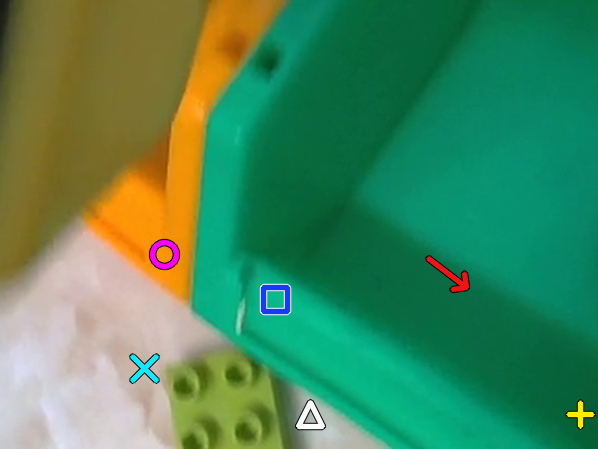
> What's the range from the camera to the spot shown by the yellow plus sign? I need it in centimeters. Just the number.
18.7
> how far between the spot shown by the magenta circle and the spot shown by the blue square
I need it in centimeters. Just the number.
3.6
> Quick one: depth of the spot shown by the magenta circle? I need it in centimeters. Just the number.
19.0
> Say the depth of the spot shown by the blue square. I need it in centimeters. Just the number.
17.2
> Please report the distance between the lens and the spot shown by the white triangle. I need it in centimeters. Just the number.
20.9
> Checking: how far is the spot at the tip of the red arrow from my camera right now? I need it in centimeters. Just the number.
20.4
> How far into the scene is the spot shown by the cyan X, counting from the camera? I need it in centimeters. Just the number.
22.7
